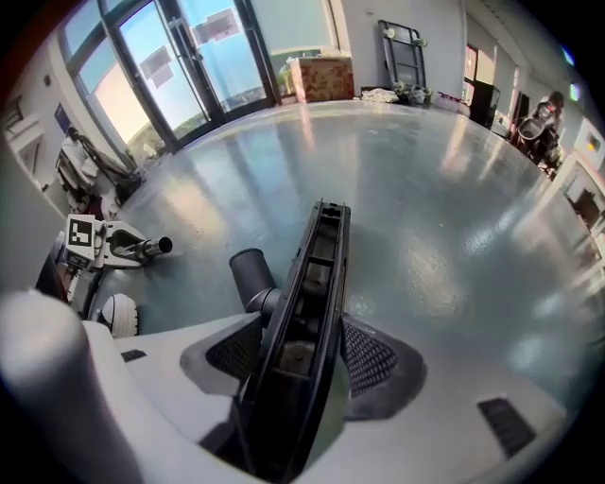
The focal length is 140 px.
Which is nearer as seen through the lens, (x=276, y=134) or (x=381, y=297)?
(x=381, y=297)

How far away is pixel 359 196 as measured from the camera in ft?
0.696

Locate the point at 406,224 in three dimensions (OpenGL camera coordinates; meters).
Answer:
(0.143, 0.028, -0.168)

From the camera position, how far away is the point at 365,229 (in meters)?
0.177

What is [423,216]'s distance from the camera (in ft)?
0.555

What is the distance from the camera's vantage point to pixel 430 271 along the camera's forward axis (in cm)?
12.8

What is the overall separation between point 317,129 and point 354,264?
1.826ft

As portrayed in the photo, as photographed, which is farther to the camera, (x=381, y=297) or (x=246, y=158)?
(x=246, y=158)

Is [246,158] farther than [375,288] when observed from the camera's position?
Yes

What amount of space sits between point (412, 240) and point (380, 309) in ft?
0.323

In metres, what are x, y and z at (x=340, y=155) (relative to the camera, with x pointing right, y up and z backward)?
(0.092, 0.211, -0.298)

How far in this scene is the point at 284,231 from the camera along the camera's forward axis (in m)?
0.200

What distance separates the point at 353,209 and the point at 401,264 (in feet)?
0.330

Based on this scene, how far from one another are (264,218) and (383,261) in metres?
0.180

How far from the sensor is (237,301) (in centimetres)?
15.6

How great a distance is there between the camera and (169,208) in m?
0.354

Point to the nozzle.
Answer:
[318, 274]

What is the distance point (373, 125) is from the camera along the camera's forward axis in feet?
1.370
